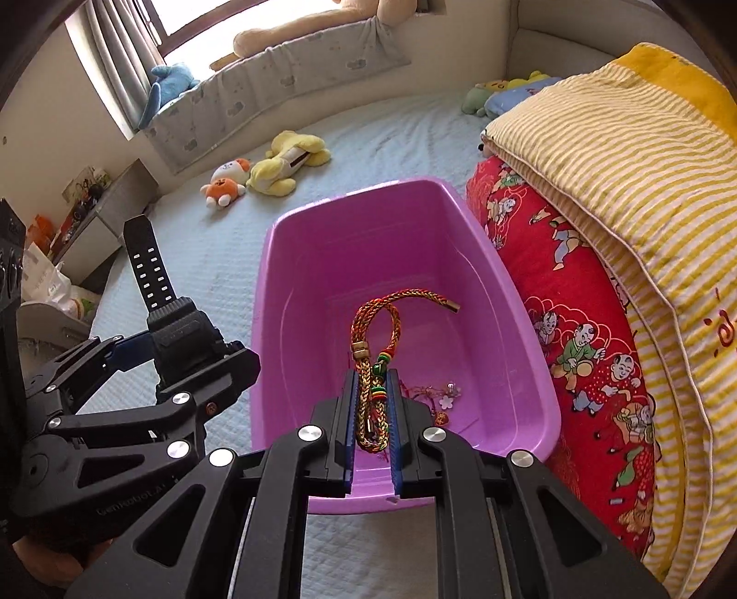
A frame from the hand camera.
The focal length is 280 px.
Along the camera's viewing axis, the bin located at 323,240 is 40.1 centimeters out.
Between the spot at 244,378 and the red patterned quilt located at 576,332, the one that lies farther from the camera is the red patterned quilt located at 576,332.
The distance of the bin located at 323,240 from the red patterned quilt located at 576,332 is about 34.4 centimeters.
From the viewpoint of this photo, the spot at 302,179 is 73.6 centimeters away.
